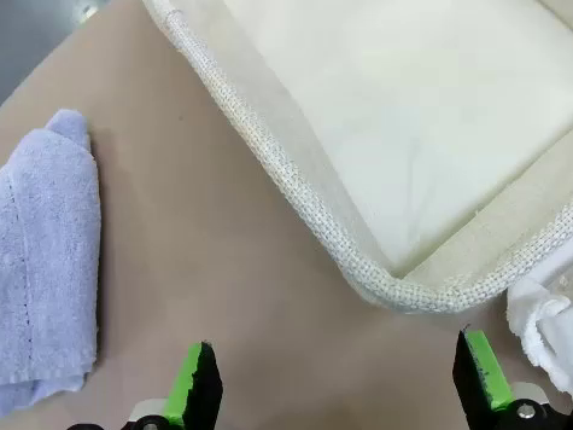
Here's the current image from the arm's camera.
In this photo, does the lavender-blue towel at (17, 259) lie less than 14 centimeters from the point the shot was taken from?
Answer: No.
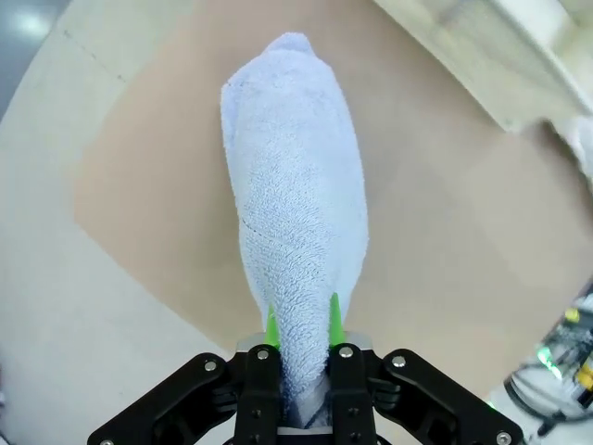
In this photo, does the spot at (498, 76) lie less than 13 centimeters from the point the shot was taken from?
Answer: No.
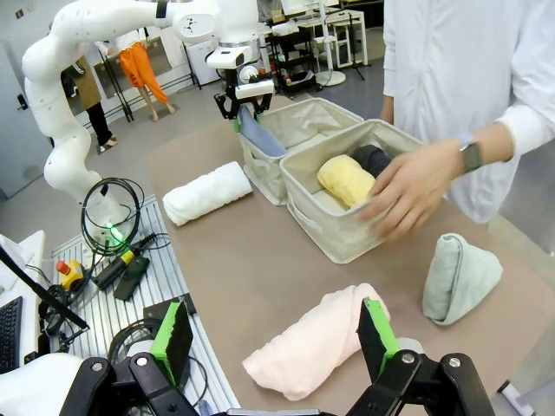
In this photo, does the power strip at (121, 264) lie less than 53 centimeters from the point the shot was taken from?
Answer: No.
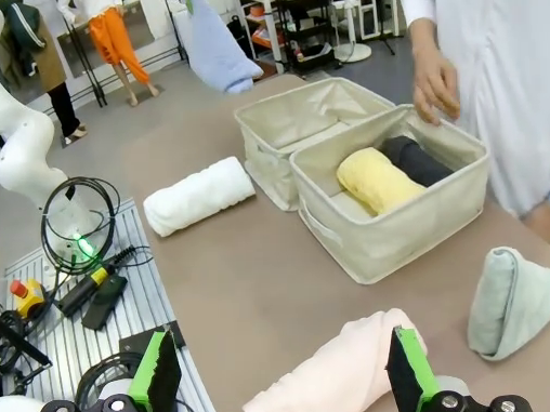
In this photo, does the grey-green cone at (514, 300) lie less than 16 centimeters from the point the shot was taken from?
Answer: No.
